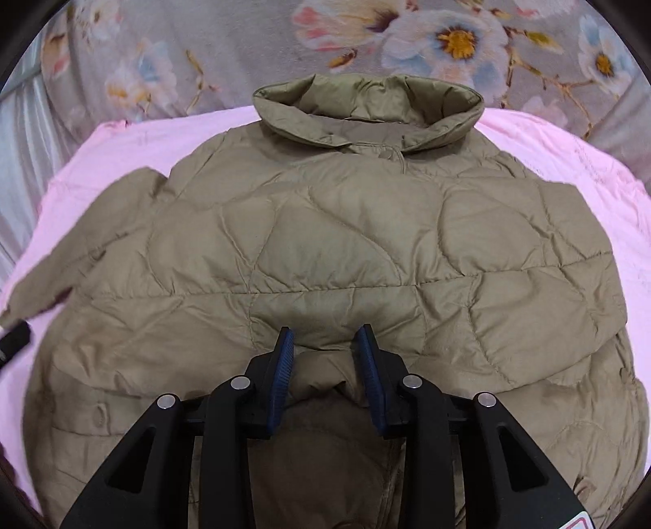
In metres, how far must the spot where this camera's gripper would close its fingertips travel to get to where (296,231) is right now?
0.07

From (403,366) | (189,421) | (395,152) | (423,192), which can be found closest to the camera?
(189,421)

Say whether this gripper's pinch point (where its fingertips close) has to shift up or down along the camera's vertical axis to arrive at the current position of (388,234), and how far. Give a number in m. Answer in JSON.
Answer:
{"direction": "up", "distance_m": 0.060}

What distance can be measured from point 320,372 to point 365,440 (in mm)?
34

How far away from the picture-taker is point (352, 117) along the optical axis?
0.26 m

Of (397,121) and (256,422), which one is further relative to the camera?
(397,121)

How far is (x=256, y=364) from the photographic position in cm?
8.7

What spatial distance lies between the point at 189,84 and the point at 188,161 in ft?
0.98

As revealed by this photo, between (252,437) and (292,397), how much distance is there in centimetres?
3.3

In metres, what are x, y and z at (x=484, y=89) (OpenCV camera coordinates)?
(0.270, -0.318, 0.279)

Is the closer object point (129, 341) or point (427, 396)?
point (427, 396)

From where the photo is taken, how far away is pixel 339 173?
0.19 meters

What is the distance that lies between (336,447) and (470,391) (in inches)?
2.33

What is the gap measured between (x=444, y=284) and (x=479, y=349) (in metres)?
0.04

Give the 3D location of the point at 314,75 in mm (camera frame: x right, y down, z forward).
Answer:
(-15, -234, 229)

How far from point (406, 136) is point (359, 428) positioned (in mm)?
232

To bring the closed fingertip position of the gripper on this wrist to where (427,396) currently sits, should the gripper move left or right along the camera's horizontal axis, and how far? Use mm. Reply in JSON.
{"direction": "right", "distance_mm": 30}

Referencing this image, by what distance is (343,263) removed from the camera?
0.14 meters

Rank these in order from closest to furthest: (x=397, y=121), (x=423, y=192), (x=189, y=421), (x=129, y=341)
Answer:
(x=189, y=421) < (x=129, y=341) < (x=423, y=192) < (x=397, y=121)

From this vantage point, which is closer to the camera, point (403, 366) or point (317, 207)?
point (403, 366)

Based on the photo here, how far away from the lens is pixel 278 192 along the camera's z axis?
18.3cm

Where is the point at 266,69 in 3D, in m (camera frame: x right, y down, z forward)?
(-0.107, -0.360, 0.324)

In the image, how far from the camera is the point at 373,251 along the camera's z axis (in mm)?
140

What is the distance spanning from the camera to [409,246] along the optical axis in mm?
136

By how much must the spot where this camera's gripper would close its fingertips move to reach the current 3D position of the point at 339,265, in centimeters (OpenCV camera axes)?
(0.6, -4.1, 0.8)

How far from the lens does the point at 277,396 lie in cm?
7.6

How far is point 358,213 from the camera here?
157 millimetres
